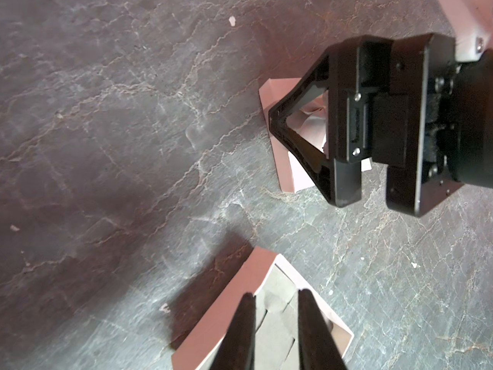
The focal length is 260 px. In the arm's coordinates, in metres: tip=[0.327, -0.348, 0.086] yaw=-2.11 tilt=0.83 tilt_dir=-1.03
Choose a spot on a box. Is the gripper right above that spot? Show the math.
Box: at (204, 338)
Where the gripper would land: (223, 272)
Offset right in the image ≈ -0.014 m
Offset up in the image ≈ -0.025 m
Image right, in the arm's axes = (cos(yaw), sin(yaw)) = (cos(-2.11), sin(-2.11)) = (-0.513, -0.858)
Image up, in the arm's axes = (-sin(yaw), cos(yaw)) = (0.858, -0.513)
Move = offset right × image right + offset up × image up = -0.014 × (-0.513, -0.858) + (-0.025) × (0.858, -0.513) = (-0.014, 0.025) m
Target = tip + move = (0.327, -0.348) + (-0.014, 0.025) = (0.313, -0.323) m
Distance to move = √((-0.014)² + 0.025²) = 0.029 m
Lined up (within 0.02 m)? 0.029 ≥ 0.02, so no
